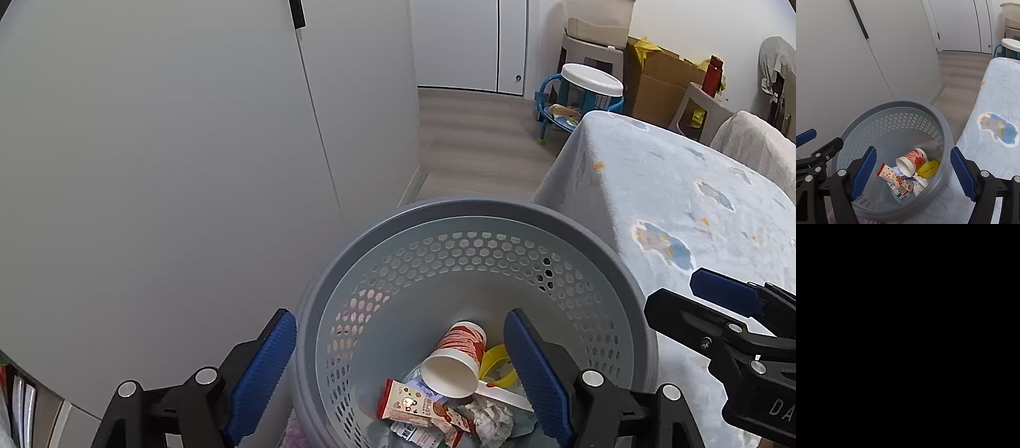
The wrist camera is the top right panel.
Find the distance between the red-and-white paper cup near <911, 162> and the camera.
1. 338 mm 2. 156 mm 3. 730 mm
1. 338 mm
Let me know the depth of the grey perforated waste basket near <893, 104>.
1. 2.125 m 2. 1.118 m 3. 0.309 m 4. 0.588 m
3. 0.309 m
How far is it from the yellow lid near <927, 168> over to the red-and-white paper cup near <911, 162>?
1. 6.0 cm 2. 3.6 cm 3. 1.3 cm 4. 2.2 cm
1. 6.0 cm
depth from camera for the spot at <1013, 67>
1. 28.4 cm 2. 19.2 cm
1. 28.4 cm
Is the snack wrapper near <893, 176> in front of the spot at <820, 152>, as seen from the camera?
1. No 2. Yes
1. No
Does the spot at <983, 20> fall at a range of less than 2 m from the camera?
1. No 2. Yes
2. Yes
